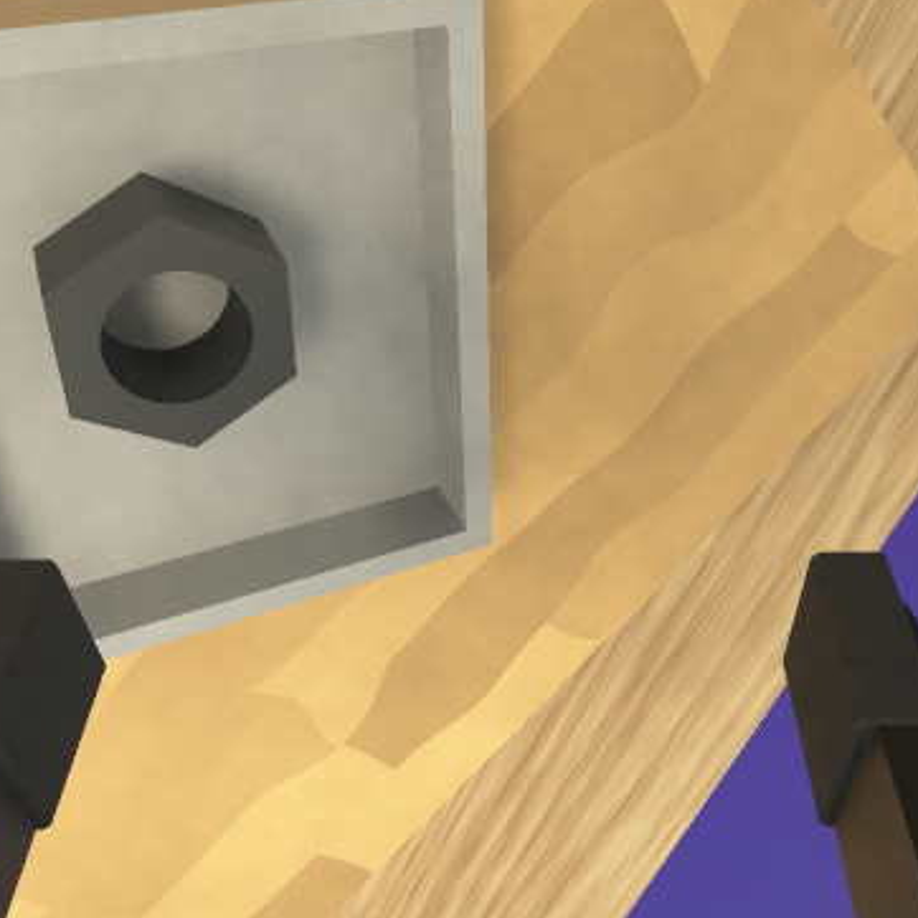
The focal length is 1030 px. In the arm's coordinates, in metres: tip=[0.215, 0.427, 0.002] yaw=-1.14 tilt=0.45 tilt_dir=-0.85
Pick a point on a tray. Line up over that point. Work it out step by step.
Tray: pixel (29, 155)
Where the gripper would land: (265, 300)
Offset right in the image ~ -0.030 m
Offset up in the image ~ 0.024 m
Image right, in the arm's axes = (cos(yaw), sin(yaw)) = (cos(-1.14), sin(-1.14)) = (0.418, -0.909)
Image up, in the arm's axes = (-sin(yaw), cos(yaw)) = (0.909, 0.418)
Move = offset right * image right + offset up * image up = -0.030 * (0.418, -0.909) + 0.024 * (0.909, 0.418) = (0.009, 0.037) m
Target = tip + move = (0.215, 0.427) + (0.009, 0.037) = (0.224, 0.464) m
Length of the move = sqrt(0.009**2 + 0.037**2) = 0.038 m
Lined up to begin with (within 0.02 m)? 0.038 >= 0.02, so no
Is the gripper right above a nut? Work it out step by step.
Nut: pixel (188, 371)
Where the gripper would land: (265, 300)
Offset right in the image ~ -0.014 m
Offset up in the image ~ -0.017 m
Image right, in the arm's axes = (cos(yaw), sin(yaw)) = (cos(-1.14), sin(-1.14)) = (0.418, -0.909)
Image up, in the arm's axes = (-sin(yaw), cos(yaw)) = (0.909, 0.418)
Move = offset right * image right + offset up * image up = -0.014 * (0.418, -0.909) + (-0.017) * (0.909, 0.418) = (-0.021, 0.006) m
Target = tip + move = (0.215, 0.427) + (-0.021, 0.006) = (0.194, 0.433) m
Length of the move = sqrt((-0.021)**2 + 0.006**2) = 0.022 m
Lined up (within 0.02 m)? 0.022 >= 0.02, so no
